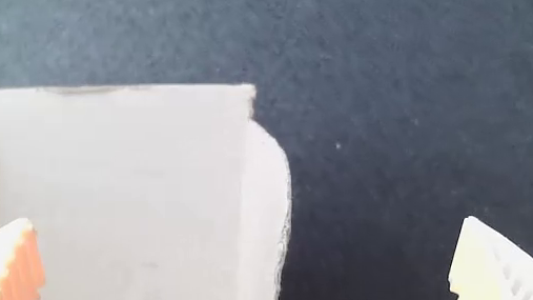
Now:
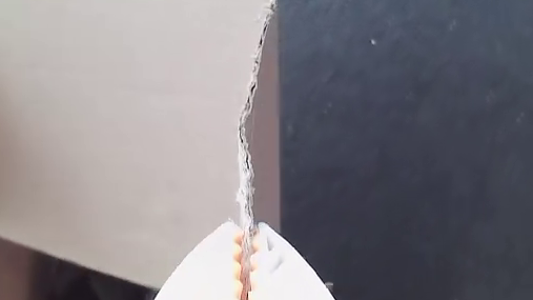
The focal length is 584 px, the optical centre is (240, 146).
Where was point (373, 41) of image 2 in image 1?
[338, 145]
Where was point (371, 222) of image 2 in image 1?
out of view
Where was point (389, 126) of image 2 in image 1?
[356, 226]
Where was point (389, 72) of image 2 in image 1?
[354, 172]
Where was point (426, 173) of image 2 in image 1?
[394, 268]
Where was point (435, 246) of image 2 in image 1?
out of view
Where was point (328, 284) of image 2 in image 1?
out of view
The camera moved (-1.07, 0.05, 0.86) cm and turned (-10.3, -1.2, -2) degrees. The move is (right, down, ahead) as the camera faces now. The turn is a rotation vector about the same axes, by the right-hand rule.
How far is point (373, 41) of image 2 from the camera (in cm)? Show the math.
In image 1: (338, 145)
Lens distortion: too large to triangulate
Estimated depth ~ 30.1 cm
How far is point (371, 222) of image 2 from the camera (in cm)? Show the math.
In image 1: out of view, so can't triangulate
Estimated depth ~ 29.1 cm
